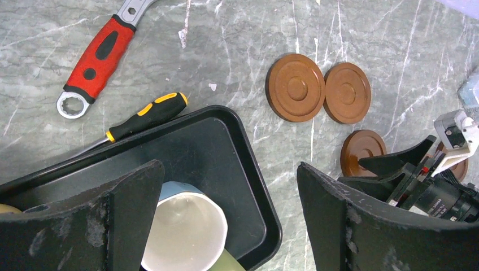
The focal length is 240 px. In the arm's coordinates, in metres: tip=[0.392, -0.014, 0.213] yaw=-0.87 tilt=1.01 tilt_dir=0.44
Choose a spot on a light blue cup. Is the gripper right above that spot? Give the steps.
Light blue cup: pixel (187, 237)
Spot straight below the gripper: (178, 158)
Offset right in the image ~ 0.002 m
Offset up in the image ~ -0.087 m
Image right, in the arm's axes = (cos(yaw), sin(yaw)) = (cos(-0.87), sin(-0.87)) = (0.645, -0.764)
Image up, in the arm's axes = (-sin(yaw), cos(yaw)) = (0.764, 0.645)
Move = offset right * image right + offset up * image up = 0.002 * (0.645, -0.764) + (-0.087) * (0.764, 0.645) = (-0.065, -0.058) m
New position = tip + move = (0.392, -0.014) + (-0.065, -0.058) = (0.327, -0.072) m
Distance to move = sqrt((-0.065)**2 + (-0.058)**2) = 0.087 m
Lined up (within 0.02 m)? 0.087 >= 0.02, so no
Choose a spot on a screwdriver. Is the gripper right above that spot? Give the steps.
Screwdriver: pixel (165, 107)
Spot straight below the gripper: (178, 158)
Offset right in the image ~ -0.023 m
Offset up in the image ~ 0.063 m
Image right, in the arm's axes = (cos(yaw), sin(yaw)) = (cos(-0.87), sin(-0.87)) = (0.645, -0.764)
Image up, in the arm's axes = (-sin(yaw), cos(yaw)) = (0.764, 0.645)
Move = offset right * image right + offset up * image up = -0.023 * (0.645, -0.764) + 0.063 * (0.764, 0.645) = (0.033, 0.058) m
New position = tip + move = (0.392, -0.014) + (0.033, 0.058) = (0.425, 0.044) m
Distance to move = sqrt(0.033**2 + 0.058**2) = 0.067 m
Lined up (within 0.02 m)? 0.067 >= 0.02, so no
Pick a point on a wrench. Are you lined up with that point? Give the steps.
Wrench: pixel (97, 64)
Spot straight below the gripper: (178, 158)
Offset right in the image ~ -0.100 m
Offset up in the image ~ 0.109 m
Image right, in the arm's axes = (cos(yaw), sin(yaw)) = (cos(-0.87), sin(-0.87)) = (0.645, -0.764)
Image up, in the arm's axes = (-sin(yaw), cos(yaw)) = (0.764, 0.645)
Move = offset right * image right + offset up * image up = -0.100 * (0.645, -0.764) + 0.109 * (0.764, 0.645) = (0.019, 0.147) m
New position = tip + move = (0.392, -0.014) + (0.019, 0.147) = (0.411, 0.133) m
Distance to move = sqrt(0.019**2 + 0.147**2) = 0.148 m
Lined up (within 0.02 m)? 0.148 >= 0.02, so no
